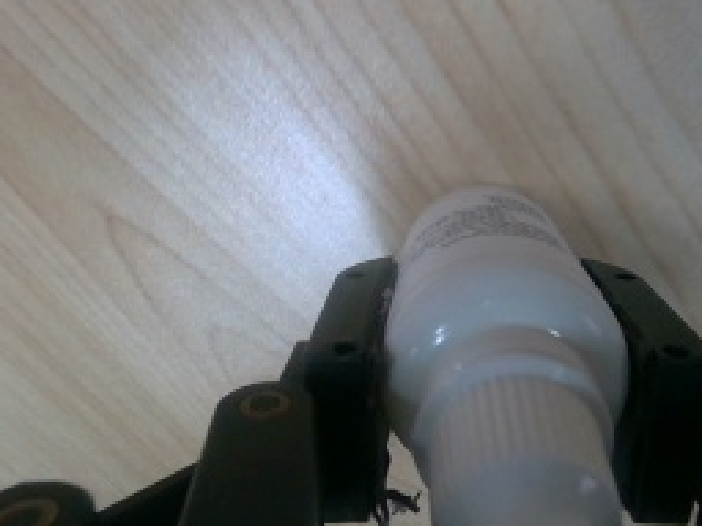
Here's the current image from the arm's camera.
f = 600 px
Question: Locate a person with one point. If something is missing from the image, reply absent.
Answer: absent

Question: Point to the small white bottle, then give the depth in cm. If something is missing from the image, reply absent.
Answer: (x=500, y=310), 7.1 centimetres

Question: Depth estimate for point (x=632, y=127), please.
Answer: 10.3 centimetres.

